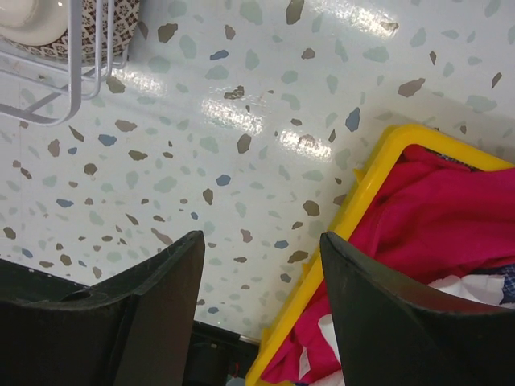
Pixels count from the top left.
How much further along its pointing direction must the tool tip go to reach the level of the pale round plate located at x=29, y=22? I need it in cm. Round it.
Around 12 centimetres forward.

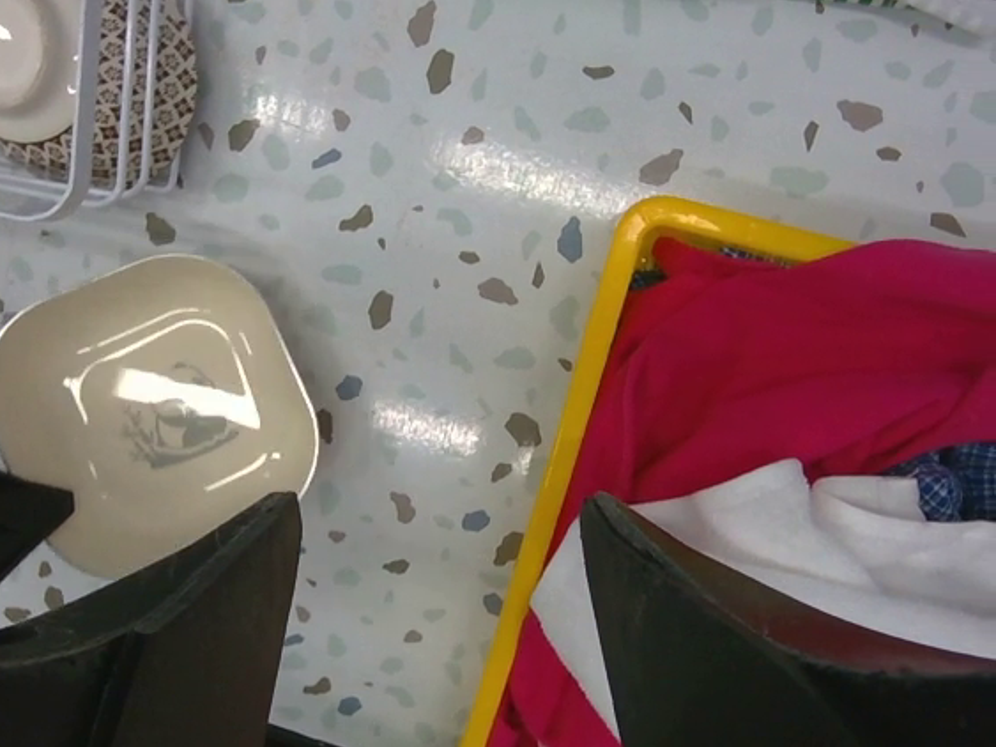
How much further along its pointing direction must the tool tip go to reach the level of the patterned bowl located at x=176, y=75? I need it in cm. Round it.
Around 24 centimetres forward.

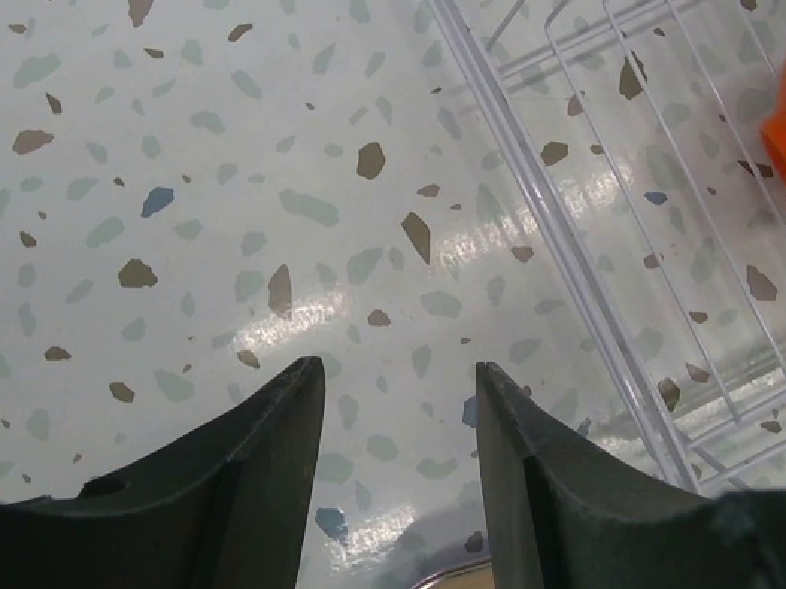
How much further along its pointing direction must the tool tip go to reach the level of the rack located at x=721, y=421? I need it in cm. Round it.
Around 6 centimetres forward.

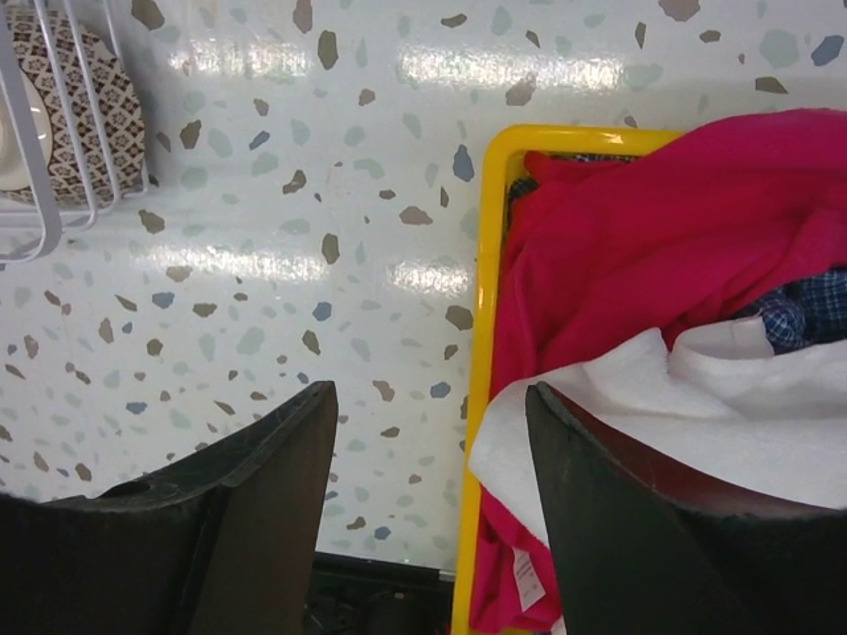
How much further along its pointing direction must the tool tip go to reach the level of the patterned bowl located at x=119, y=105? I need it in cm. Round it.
Around 20 centimetres forward.

